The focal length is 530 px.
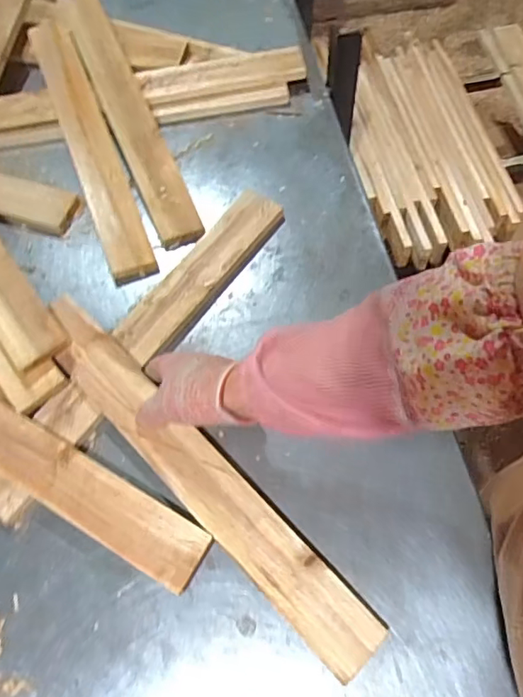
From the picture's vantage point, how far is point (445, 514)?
526mm

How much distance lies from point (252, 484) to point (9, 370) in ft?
0.95

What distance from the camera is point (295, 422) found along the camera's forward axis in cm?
42.6

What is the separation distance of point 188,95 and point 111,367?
44.2 centimetres

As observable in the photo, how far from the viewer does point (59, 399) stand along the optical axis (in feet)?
1.92

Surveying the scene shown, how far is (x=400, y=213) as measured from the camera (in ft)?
2.98

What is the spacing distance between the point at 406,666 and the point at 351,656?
53 mm

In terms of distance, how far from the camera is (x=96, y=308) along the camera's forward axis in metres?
0.65

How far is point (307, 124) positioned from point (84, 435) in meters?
0.53

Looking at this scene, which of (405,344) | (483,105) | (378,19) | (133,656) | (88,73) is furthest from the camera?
(378,19)

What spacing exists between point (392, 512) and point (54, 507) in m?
0.33

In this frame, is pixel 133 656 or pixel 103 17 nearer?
pixel 133 656

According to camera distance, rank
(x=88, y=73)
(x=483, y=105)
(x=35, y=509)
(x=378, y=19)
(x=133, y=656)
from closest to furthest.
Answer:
(x=133, y=656), (x=35, y=509), (x=88, y=73), (x=483, y=105), (x=378, y=19)

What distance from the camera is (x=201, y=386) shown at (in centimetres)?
48.1

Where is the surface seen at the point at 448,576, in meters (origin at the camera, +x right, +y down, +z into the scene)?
(0.176, 0.215, 0.504)

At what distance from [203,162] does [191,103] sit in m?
0.10

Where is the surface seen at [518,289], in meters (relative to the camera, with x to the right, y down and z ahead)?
(0.131, -0.030, 0.273)

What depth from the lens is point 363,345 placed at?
372 mm

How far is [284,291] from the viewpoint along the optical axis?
65.0 cm

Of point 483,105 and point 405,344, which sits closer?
point 405,344

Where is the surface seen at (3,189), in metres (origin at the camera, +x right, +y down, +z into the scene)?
(-0.348, -0.215, 0.721)

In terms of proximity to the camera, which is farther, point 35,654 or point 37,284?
point 37,284

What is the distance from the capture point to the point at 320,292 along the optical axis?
2.117 ft
